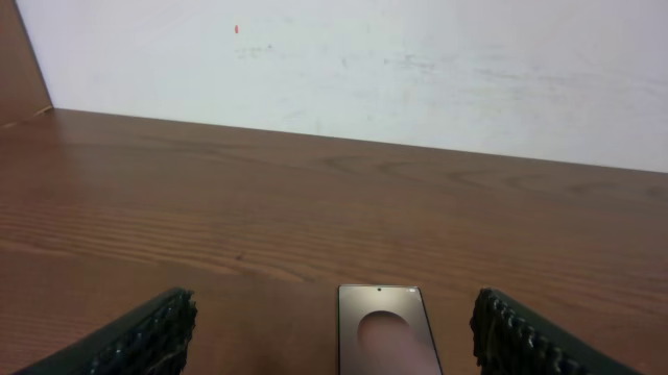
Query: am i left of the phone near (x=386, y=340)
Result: Yes.
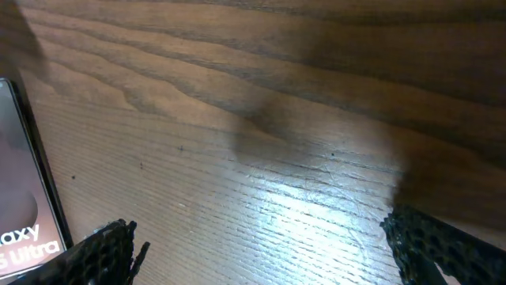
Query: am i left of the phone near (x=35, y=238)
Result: No.
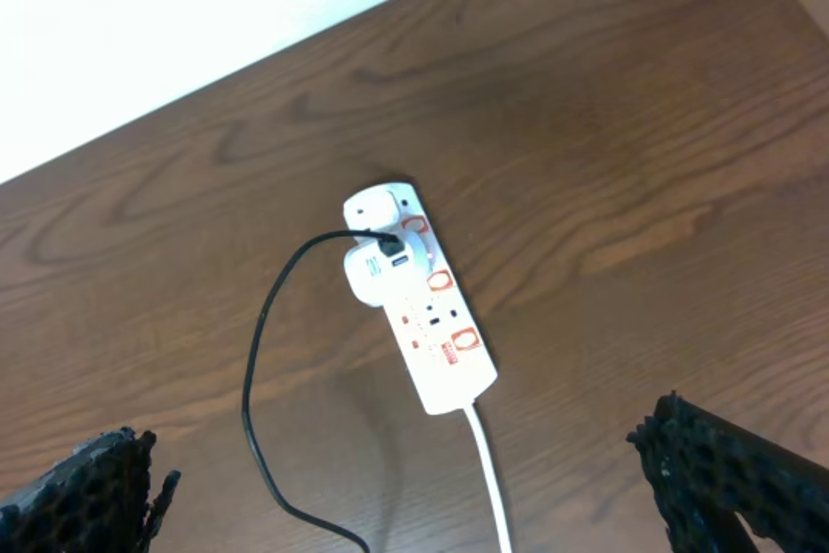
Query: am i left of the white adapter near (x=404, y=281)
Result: Yes.
